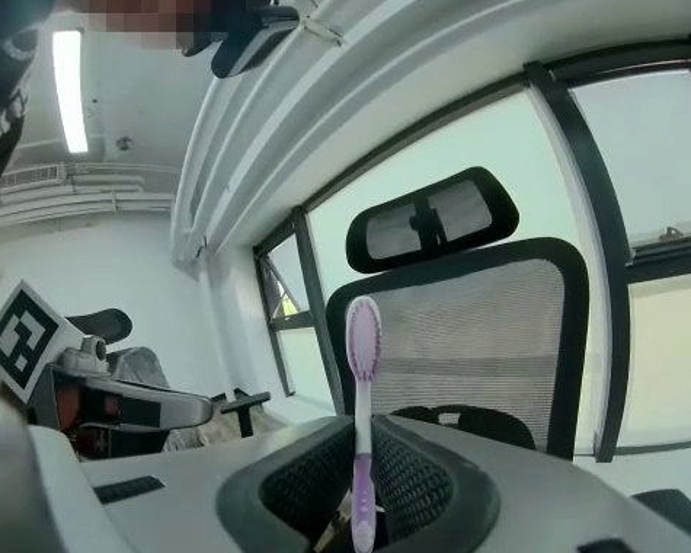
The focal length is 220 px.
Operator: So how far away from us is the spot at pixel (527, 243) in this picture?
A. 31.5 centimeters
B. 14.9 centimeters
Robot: A
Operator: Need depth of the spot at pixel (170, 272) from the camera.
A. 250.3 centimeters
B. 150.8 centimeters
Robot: A
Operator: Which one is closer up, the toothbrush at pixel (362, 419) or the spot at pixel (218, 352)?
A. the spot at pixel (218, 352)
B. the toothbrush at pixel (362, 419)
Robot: B
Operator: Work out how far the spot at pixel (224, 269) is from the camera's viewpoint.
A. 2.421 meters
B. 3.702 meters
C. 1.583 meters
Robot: A
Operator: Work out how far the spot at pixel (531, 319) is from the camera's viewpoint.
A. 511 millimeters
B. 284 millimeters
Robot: B
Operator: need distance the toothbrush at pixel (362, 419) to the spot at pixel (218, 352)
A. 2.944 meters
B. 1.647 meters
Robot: A
